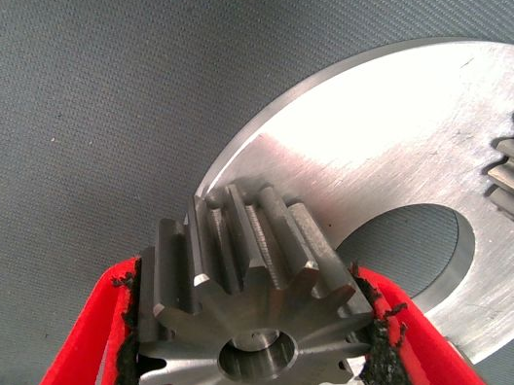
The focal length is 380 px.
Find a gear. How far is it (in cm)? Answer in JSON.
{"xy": [253, 308], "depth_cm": 6.9}
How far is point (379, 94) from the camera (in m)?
0.083
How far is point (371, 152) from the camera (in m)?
0.091
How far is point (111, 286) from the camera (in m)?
0.078
